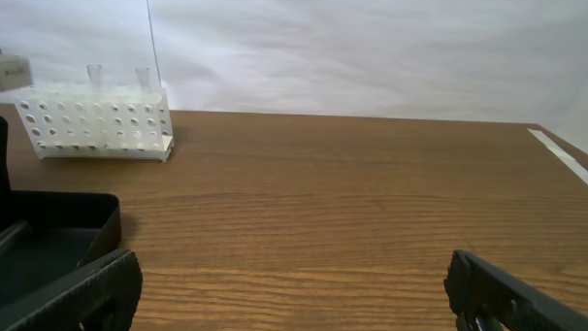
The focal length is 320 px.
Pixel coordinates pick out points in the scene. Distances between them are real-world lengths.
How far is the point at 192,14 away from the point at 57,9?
0.215 meters

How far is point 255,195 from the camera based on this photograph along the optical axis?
0.407m

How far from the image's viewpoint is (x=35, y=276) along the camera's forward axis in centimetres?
28.2

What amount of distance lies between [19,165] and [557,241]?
690mm

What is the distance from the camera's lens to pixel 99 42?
0.544 m

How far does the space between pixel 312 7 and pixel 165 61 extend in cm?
27.6

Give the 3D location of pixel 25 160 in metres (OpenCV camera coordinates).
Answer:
(-0.376, -0.007, 0.440)

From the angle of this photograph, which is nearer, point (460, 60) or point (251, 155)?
point (251, 155)

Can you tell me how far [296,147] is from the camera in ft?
1.717

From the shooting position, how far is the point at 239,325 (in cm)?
25.6

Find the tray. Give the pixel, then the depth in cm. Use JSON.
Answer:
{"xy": [81, 203], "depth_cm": 31.9}

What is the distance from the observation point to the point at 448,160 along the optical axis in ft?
1.700

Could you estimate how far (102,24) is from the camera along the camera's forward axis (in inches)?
20.88

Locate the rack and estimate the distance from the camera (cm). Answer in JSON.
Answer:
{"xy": [94, 124], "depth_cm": 42.7}

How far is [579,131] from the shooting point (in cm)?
64.6

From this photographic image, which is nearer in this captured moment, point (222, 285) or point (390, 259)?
point (222, 285)

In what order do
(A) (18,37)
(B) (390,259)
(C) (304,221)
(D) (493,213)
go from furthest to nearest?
(A) (18,37) → (D) (493,213) → (C) (304,221) → (B) (390,259)

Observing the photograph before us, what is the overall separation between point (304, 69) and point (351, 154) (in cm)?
19.4

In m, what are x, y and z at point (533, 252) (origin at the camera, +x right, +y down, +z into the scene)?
(0.266, 0.097, 0.350)
